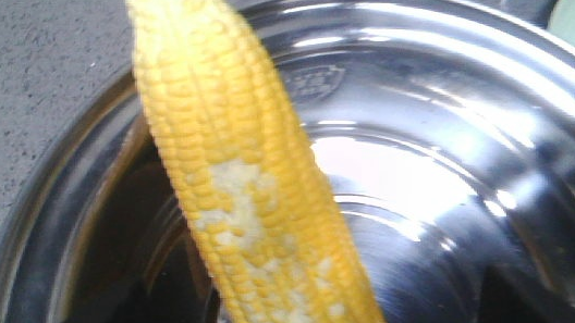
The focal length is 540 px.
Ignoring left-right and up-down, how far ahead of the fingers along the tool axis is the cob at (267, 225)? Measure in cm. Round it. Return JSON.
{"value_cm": 4}

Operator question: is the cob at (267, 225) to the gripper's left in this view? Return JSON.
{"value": true}

